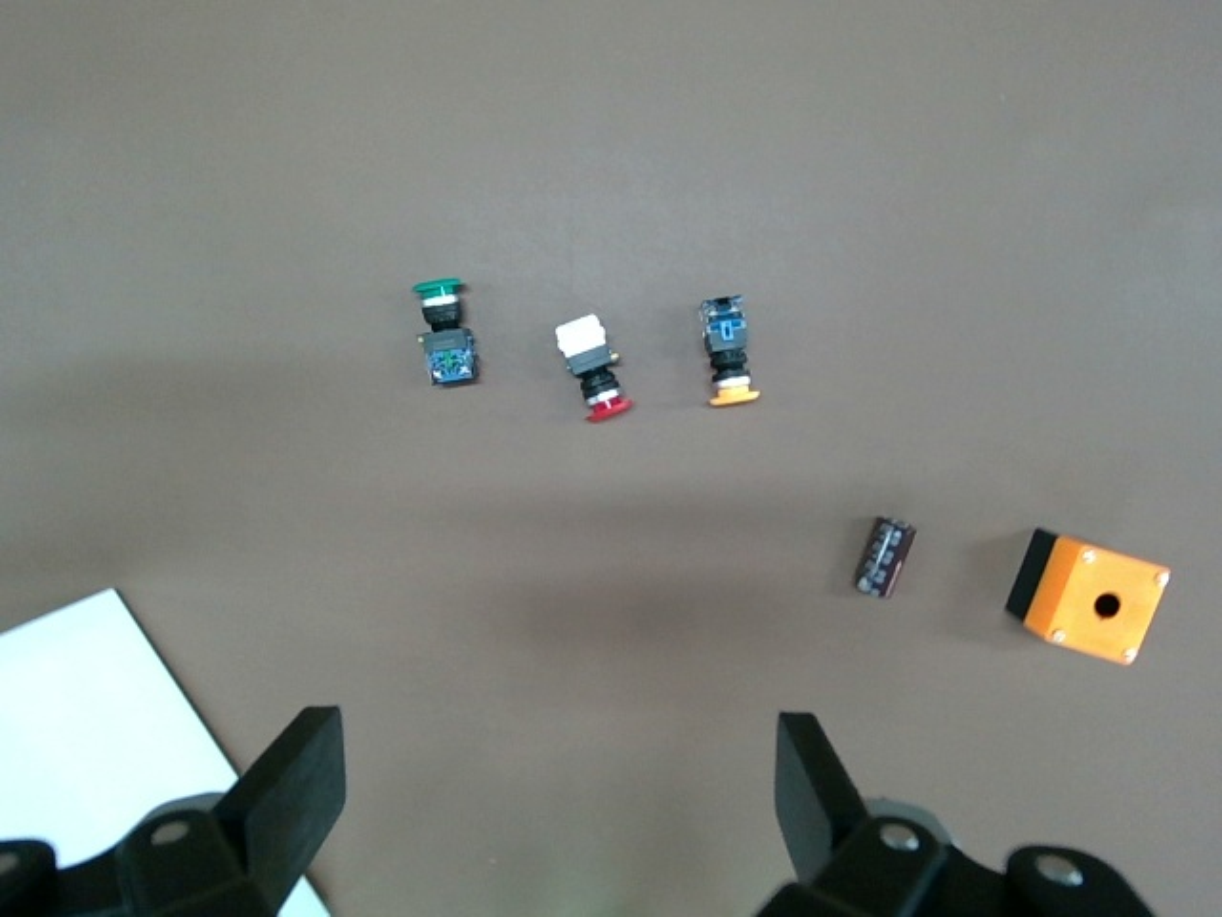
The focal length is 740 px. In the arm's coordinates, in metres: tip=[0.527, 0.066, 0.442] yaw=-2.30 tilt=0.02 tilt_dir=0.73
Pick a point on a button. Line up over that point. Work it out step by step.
Button: pixel (445, 342)
Spot straight below the gripper: (609, 472)
Offset right in the picture ≈ -0.122 m
Offset up in the picture ≈ 0.105 m
Picture right, in the arm's axes = (cos(yaw), sin(yaw)) = (cos(-2.30), sin(-2.30)) = (-0.666, -0.746)
Picture up, in the arm's axes = (-sin(yaw), cos(yaw)) = (0.746, -0.666)
Move = offset right × picture right + offset up × picture up = -0.122 × (-0.666, -0.746) + 0.105 × (0.746, -0.666) = (0.160, 0.021) m
Target = tip + move = (0.527, 0.066) + (0.160, 0.021) = (0.687, 0.087) m
Length of the move = √(0.160² + 0.021²) = 0.161 m
Lined up already (within 0.02 m)? 0.161 ≥ 0.02, so no
